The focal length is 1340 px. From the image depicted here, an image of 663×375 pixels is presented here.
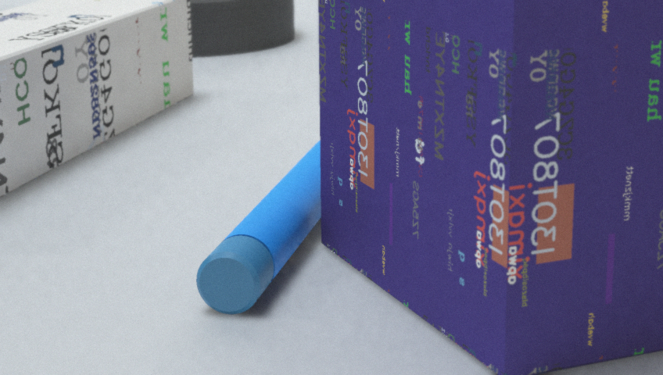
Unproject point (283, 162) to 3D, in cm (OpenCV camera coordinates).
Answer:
(-1.5, -0.8, 41.0)

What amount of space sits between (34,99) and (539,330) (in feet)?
0.637

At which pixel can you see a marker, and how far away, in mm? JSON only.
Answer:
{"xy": [263, 240], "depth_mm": 294}

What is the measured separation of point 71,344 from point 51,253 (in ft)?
0.200

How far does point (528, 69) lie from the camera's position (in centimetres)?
23.5

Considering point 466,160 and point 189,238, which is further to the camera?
point 189,238

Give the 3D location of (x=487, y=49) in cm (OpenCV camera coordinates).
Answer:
(2.8, -2.5, 24.1)

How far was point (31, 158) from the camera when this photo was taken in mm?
389

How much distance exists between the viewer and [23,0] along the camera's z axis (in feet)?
2.554

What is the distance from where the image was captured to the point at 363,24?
11.46 inches

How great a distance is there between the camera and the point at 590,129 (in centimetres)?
24.3

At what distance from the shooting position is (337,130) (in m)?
0.312

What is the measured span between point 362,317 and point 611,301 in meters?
0.055

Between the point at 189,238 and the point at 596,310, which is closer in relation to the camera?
the point at 596,310

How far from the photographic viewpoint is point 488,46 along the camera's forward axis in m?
0.241

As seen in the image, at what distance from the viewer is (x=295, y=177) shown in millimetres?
339

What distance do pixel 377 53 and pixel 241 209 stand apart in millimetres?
89

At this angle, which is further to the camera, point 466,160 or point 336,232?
point 336,232
